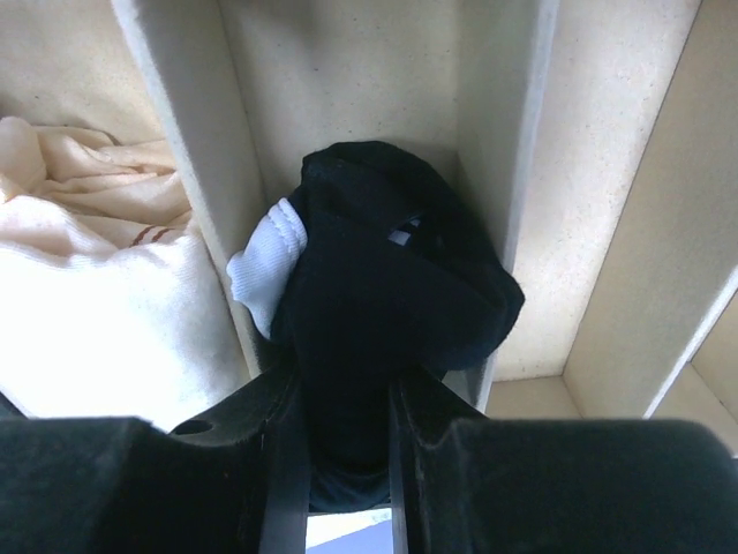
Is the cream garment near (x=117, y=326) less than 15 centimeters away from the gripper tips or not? Yes.
